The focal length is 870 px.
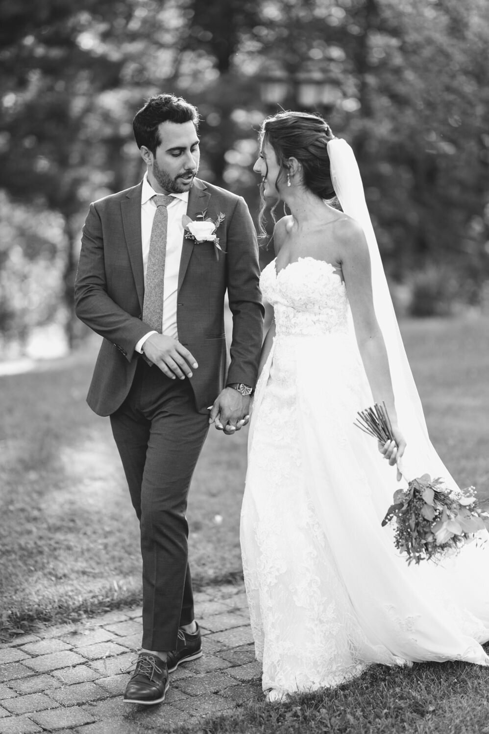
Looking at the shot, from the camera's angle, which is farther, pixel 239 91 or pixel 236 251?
pixel 239 91

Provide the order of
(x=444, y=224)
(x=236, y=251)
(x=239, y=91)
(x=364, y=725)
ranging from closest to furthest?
1. (x=364, y=725)
2. (x=236, y=251)
3. (x=239, y=91)
4. (x=444, y=224)

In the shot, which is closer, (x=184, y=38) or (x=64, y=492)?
(x=64, y=492)

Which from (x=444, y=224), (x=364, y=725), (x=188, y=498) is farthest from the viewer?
(x=444, y=224)

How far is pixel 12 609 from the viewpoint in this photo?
456 centimetres

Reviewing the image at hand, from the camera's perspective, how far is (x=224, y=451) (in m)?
8.20

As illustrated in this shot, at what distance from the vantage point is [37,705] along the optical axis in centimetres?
357

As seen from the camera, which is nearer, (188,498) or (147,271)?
(147,271)

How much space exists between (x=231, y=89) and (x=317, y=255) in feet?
42.6

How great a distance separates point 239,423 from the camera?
151 inches

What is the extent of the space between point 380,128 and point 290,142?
1307 cm

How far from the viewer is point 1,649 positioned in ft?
13.7

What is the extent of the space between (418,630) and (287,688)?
24.1 inches

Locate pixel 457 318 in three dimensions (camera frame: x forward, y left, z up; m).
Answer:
(16.08, -3.93, 0.90)

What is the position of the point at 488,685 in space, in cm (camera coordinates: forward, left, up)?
(355, -99, -130)

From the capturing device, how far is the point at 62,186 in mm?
17219

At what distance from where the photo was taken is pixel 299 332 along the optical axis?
390 cm

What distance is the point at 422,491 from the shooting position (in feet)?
11.2

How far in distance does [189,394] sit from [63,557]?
2.16 meters

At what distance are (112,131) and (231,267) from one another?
15.1 meters

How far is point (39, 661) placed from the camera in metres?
4.02

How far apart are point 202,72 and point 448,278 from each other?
21.0ft

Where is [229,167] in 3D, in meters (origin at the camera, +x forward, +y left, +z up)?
(18.83, 0.32, 4.32)
